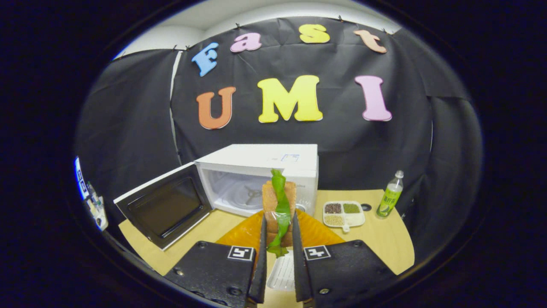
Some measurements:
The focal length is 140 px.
measured depth of point 186,213 ... 40.9 cm.
camera distance point 239,204 minus point 301,257 ... 45.8 cm.
measured depth of point 234,217 ... 49.6 cm.
deeper of point 304,173 and point 239,182 ... Point 239,182.
range to point 217,223 ... 45.3 cm.
direct distance point 186,213–point 239,204 ... 22.9 cm.
